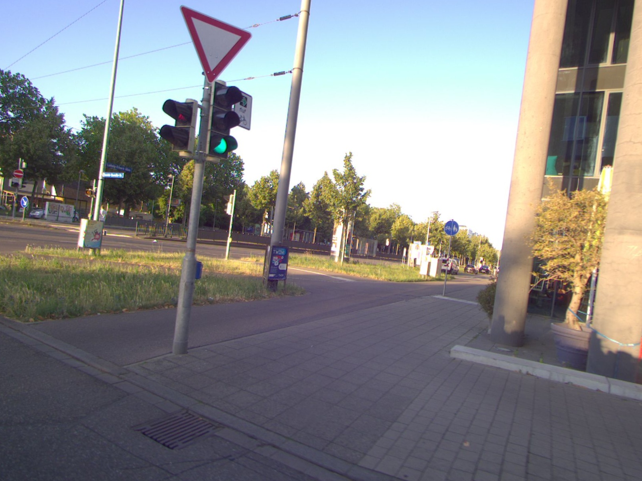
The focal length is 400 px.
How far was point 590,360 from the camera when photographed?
556cm

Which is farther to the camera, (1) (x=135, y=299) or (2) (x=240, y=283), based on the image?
(2) (x=240, y=283)

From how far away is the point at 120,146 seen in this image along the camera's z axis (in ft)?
168

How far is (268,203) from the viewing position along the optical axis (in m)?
40.2

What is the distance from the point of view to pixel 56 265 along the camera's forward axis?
10115mm

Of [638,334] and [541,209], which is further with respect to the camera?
[541,209]

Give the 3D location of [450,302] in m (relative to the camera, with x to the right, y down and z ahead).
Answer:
(4.58, 2.10, 13.72)

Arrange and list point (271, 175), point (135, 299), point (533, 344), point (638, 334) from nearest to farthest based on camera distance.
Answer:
point (638, 334), point (135, 299), point (533, 344), point (271, 175)

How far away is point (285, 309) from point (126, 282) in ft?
11.2

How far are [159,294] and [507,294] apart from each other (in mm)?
6827

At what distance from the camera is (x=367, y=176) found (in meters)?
25.5

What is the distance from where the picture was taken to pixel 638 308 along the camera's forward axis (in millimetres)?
5205

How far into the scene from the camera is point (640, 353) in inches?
207

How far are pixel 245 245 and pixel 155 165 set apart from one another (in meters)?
29.0

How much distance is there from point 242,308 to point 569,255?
6073 millimetres

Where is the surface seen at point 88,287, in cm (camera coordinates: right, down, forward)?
(-437, 87, 770)

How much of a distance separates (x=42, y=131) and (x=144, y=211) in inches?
1447

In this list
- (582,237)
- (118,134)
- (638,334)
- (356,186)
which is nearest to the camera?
(638,334)

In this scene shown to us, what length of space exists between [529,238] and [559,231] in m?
1.49

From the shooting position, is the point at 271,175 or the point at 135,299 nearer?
the point at 135,299

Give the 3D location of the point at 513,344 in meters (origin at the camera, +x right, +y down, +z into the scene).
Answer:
(3.65, 1.89, 7.26)

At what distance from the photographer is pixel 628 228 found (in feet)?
17.4

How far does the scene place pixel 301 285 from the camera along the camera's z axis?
13.1 meters
